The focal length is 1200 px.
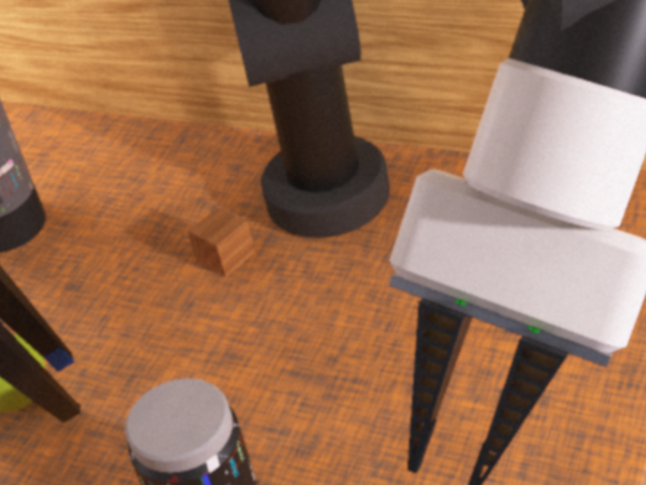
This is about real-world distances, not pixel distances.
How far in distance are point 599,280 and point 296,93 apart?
1.582ft

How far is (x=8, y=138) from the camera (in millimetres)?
1043

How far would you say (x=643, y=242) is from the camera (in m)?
0.52

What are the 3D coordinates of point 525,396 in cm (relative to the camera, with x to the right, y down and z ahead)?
(8.9, 6.8, 53.3)

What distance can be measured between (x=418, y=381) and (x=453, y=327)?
0.097ft

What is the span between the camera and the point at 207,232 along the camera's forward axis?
3.306 feet

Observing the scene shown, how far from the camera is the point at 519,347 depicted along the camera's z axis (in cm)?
52.9

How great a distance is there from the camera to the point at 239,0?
91.4cm

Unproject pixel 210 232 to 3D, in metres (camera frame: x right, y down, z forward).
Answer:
(-0.095, -0.009, 1.007)

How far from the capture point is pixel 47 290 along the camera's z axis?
1.04 m

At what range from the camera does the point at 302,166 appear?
39.82 inches

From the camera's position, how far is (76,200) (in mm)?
1133

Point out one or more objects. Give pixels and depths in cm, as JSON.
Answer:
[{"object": "jar", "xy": [192, 463], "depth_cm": 75.6}, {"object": "block", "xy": [221, 242], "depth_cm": 99.6}]
